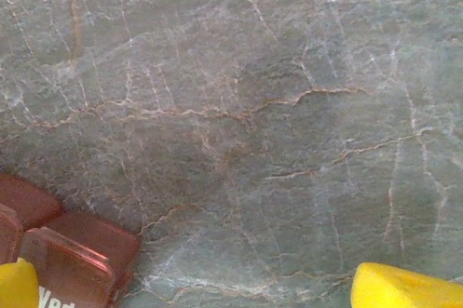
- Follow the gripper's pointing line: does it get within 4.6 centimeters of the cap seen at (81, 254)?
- Yes.
